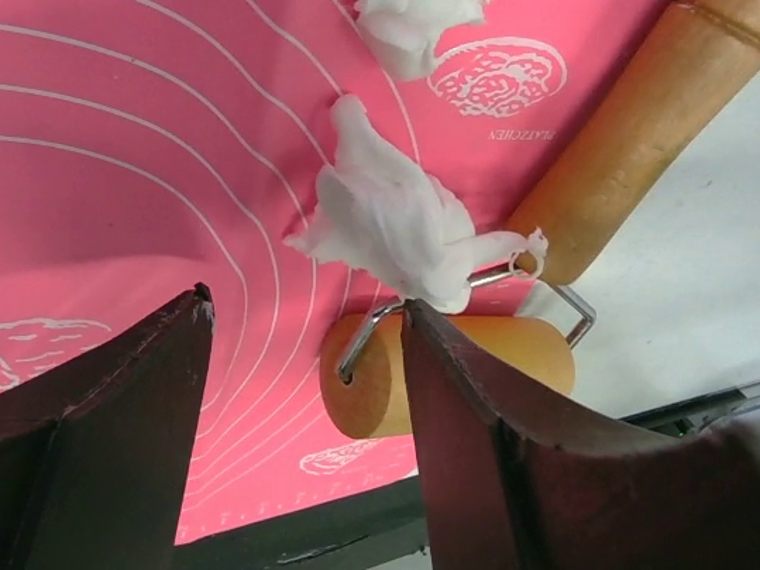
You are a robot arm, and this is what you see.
lateral correction for the ragged dough scrap at (392,223) = Right.
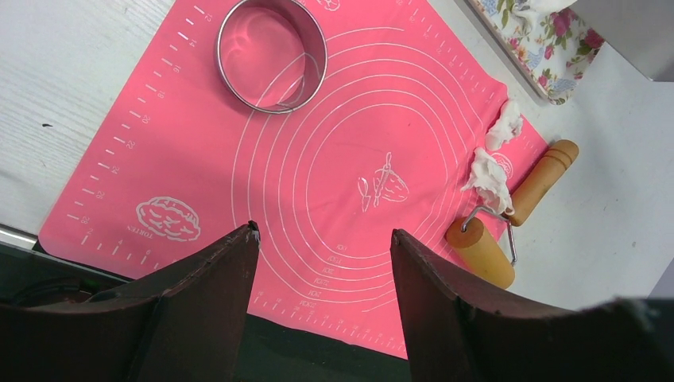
lateral correction for the small wooden roller at (474,243) = Right.
